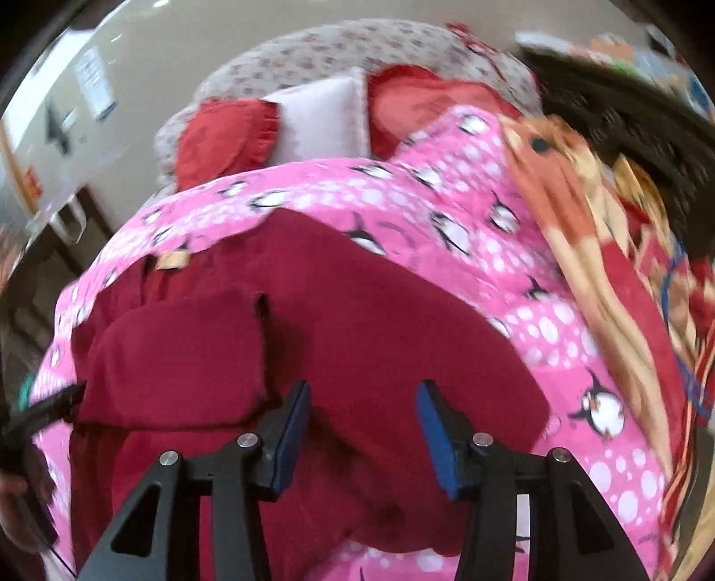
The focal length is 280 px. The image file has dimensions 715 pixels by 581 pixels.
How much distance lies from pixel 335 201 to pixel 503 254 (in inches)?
6.90

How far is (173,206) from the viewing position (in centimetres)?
36.1

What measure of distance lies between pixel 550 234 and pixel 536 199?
40mm

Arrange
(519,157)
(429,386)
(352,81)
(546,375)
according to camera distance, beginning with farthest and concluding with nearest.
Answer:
(352,81) → (519,157) → (546,375) → (429,386)

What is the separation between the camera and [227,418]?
0.148 m

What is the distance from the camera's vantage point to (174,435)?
0.495ft

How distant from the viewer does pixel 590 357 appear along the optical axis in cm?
15.8

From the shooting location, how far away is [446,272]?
0.199m

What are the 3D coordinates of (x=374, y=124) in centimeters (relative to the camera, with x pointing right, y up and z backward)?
(3.9, 50.5, -59.1)

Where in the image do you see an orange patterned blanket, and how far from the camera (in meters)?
(580, 250), 0.174 meters

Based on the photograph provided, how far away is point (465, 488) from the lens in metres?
0.061

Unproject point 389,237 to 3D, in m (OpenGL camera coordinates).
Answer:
(0.023, 0.062, -0.207)

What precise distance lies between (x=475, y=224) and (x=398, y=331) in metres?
0.210

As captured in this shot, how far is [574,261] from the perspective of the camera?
0.566ft

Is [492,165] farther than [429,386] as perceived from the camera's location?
Yes

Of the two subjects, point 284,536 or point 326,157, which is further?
point 326,157

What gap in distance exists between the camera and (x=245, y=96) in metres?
0.578

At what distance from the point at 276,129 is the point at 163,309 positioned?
53.9 cm
